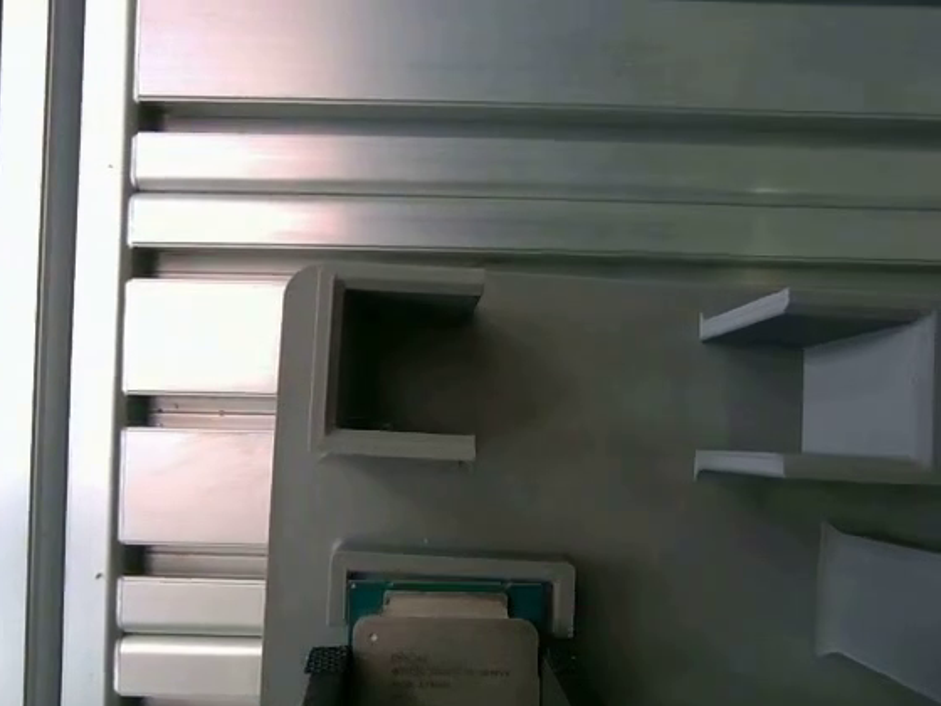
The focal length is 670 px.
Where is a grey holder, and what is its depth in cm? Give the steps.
Pixel: (871, 427)
Edge pixels: (819, 478), (824, 293)
Size in pixels = sqrt((824 - 819)^2 + (478 - 293)^2) = 185 px
Physical size ≈ 3.7 cm
Distance from the camera = focal length * physical size / size in pixels = 670 * 3.7 / 185 = 13.4 cm
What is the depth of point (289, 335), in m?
0.173
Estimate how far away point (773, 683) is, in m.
0.169
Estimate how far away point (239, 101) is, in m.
0.180
